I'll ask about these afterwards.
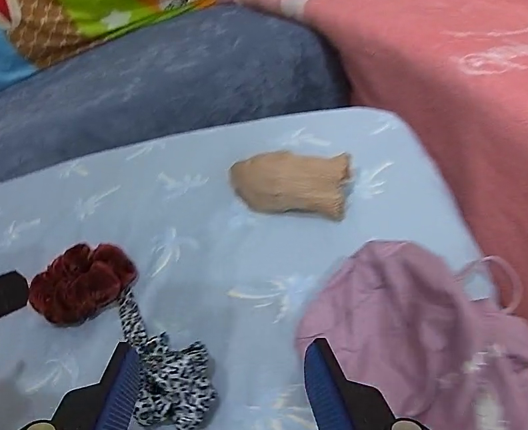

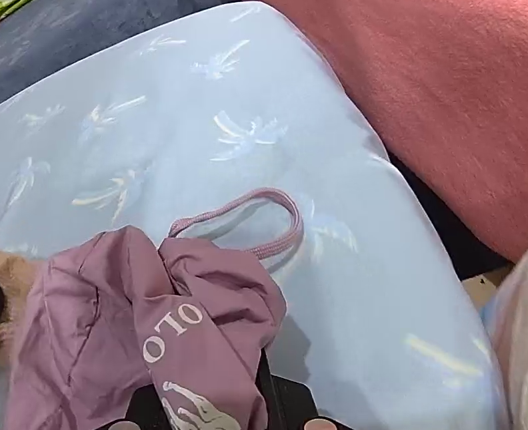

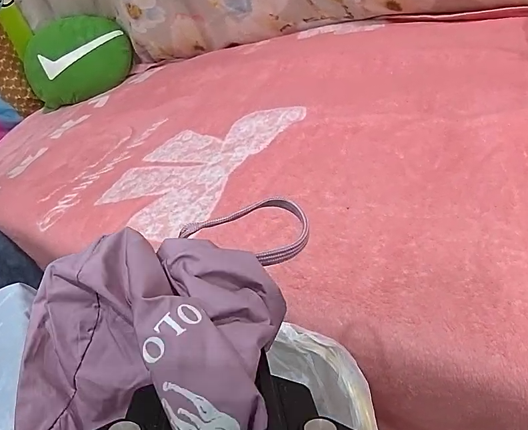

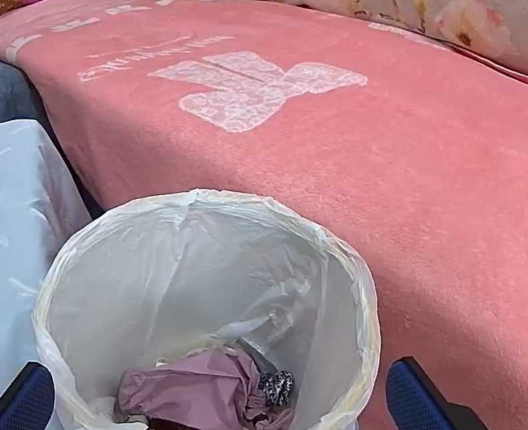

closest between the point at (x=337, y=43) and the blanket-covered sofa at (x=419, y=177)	the blanket-covered sofa at (x=419, y=177)
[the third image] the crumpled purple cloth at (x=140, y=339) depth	0.084 meters
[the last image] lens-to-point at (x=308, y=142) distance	0.421 meters
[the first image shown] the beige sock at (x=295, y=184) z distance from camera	0.303 meters
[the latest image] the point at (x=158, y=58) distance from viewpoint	0.602 meters
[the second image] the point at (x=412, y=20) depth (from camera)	0.302 meters
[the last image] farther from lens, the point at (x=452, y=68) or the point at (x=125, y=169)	the point at (x=452, y=68)
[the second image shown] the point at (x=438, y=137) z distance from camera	0.359 meters
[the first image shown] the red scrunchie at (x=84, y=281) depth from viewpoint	0.270 meters
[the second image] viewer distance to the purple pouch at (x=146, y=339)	0.086 meters
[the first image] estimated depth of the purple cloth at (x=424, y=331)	0.186 meters
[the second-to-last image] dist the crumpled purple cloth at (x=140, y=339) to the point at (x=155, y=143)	0.583 meters
